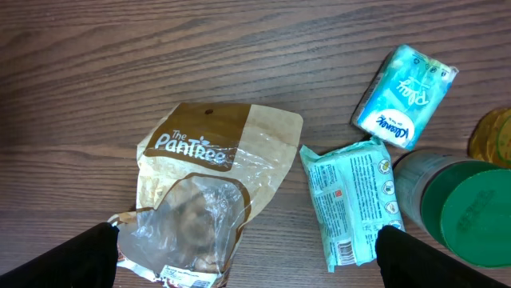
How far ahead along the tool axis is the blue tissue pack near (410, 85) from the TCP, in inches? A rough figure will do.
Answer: about 5 in
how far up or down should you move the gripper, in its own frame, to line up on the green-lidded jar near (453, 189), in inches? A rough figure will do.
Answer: down 1 in
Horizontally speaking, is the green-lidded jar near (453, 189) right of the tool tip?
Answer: yep
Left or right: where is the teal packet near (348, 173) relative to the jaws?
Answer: right
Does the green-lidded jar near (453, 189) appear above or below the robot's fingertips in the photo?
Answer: above
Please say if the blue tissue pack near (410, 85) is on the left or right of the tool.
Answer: right
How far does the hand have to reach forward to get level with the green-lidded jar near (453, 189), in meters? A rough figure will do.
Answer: about 0.07 m
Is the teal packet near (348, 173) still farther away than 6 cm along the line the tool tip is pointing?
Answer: yep
